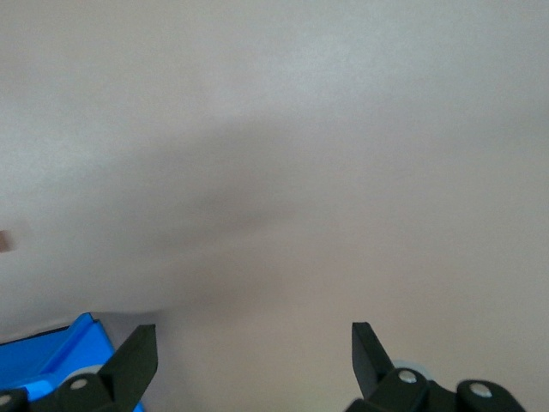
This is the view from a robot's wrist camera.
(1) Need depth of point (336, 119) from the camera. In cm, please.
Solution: around 46.7 cm
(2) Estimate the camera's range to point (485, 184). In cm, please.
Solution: around 49.6 cm
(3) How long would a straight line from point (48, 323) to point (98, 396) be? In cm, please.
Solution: around 60.0 cm
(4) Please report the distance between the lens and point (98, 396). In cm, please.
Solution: around 9.7 cm
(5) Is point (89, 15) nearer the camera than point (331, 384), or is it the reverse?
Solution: point (89, 15)
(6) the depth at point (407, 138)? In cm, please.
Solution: around 47.5 cm
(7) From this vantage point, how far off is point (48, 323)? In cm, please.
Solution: around 56.9 cm
